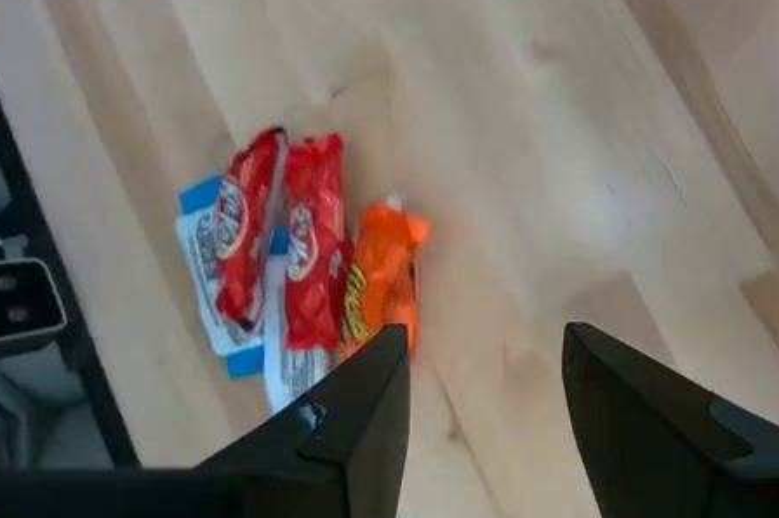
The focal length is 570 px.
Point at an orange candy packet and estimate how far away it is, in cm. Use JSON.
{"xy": [383, 303], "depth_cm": 22.2}
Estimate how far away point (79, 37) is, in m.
0.309
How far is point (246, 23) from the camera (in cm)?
26.5
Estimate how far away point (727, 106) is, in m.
0.191
